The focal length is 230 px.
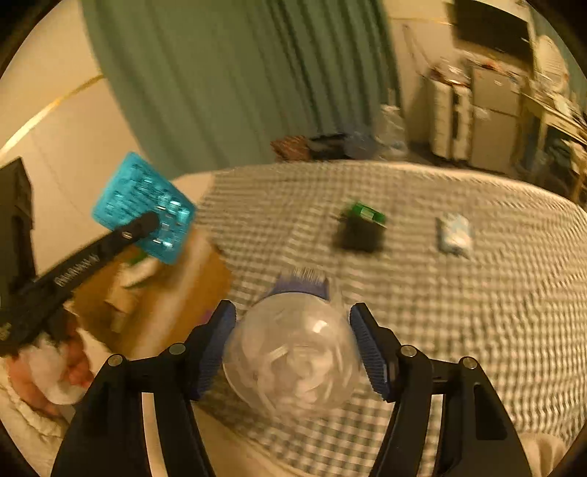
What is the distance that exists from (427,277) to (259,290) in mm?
266

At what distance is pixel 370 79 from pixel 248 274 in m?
1.912

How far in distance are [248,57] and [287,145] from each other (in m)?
0.766

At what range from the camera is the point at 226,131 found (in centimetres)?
105.8

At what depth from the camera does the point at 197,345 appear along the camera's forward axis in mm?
77

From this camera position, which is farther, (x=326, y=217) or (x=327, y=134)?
(x=327, y=134)

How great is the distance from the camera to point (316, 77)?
1.581 meters

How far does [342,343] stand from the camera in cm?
9.3

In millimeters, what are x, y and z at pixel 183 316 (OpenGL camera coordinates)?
(-152, -97, -275)

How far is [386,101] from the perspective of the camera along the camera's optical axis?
1.519 metres

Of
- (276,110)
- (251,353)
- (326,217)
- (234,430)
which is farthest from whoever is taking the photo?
(276,110)

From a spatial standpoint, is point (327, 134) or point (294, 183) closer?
point (294, 183)

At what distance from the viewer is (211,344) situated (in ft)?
0.266

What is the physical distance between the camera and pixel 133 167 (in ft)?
0.500

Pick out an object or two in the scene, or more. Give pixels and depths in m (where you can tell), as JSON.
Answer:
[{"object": "clear floss-pick jar", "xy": [294, 363]}, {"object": "checked bed", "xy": [440, 312], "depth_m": 0.250}]

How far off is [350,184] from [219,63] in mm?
1112

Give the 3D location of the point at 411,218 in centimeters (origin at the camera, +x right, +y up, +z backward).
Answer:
(20.8, 4.8, -36.0)

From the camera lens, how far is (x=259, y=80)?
1272 mm
